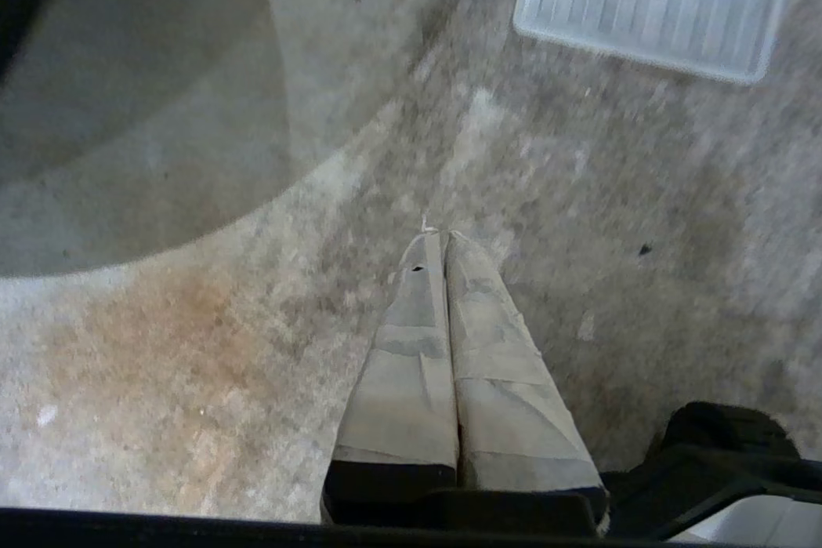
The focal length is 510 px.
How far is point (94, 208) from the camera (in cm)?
55.5
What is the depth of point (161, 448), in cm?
57.2
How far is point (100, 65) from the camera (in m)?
0.545
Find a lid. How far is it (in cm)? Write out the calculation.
Pixel: (648, 19)
Endpoints: (521, 34), (776, 34)
Span in pixels = 776 − 521 = 255 px
Actual span ≈ 27.4 cm
Distance = focal length × actual span ÷ span in pixels = 510 × 27.4 ÷ 255 = 54.8 cm
